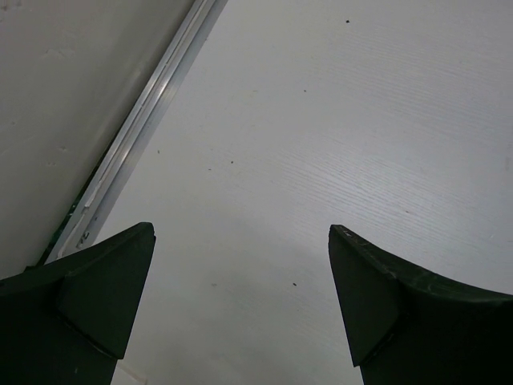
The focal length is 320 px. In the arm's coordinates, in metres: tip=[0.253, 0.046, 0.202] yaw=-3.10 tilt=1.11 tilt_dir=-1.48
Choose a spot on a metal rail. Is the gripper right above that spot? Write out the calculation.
Metal rail: at (137, 129)
Spot straight below the gripper: (268, 250)
Offset right in the image ≈ -0.178 m
Offset up in the image ≈ 0.164 m
Image right, in the arm's axes = (cos(yaw), sin(yaw)) = (cos(-3.10), sin(-3.10)) = (-0.999, -0.042)
Image up, in the arm's axes = (-sin(yaw), cos(yaw)) = (0.042, -0.999)
Move = offset right * image right + offset up * image up = -0.178 * (-0.999, -0.042) + 0.164 * (0.042, -0.999) = (0.185, -0.156) m
Target = tip + move = (0.253, 0.046) + (0.185, -0.156) = (0.438, -0.110) m
Length of the move = sqrt(0.185^2 + (-0.156)^2) = 0.242 m
Lined up (within 0.02 m)? 0.242 >= 0.02, so no
